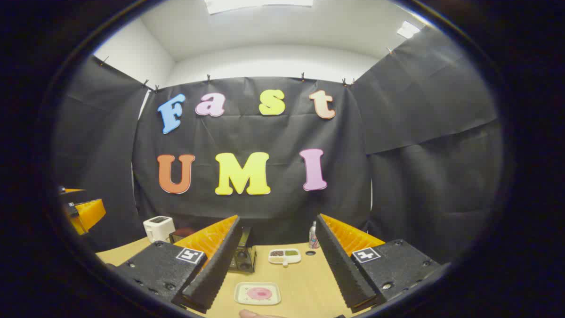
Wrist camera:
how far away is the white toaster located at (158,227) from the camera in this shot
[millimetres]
543 millimetres

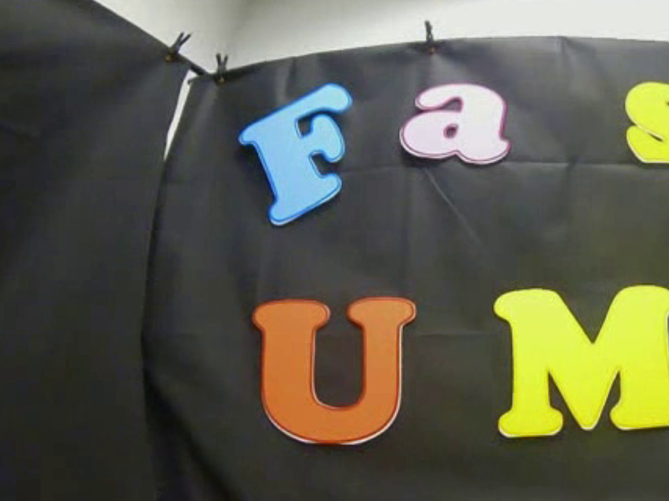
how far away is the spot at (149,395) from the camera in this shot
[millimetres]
951 millimetres

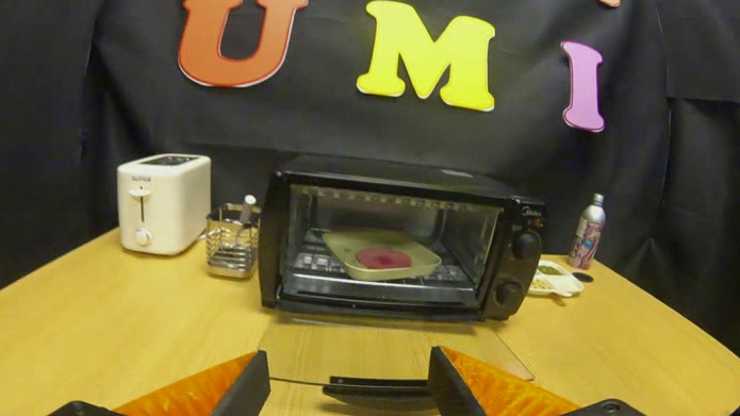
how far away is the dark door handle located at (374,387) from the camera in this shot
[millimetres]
252 millimetres

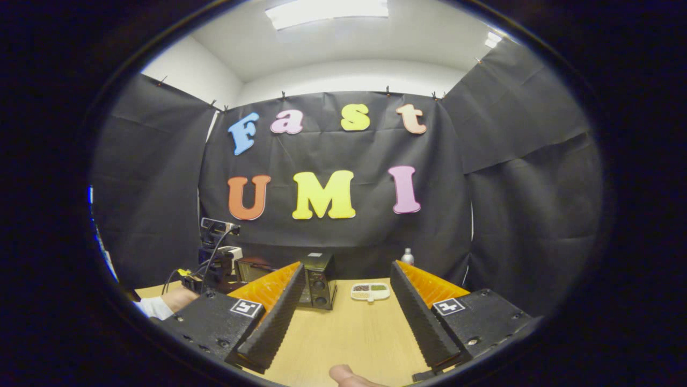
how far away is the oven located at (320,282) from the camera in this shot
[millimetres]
463 millimetres

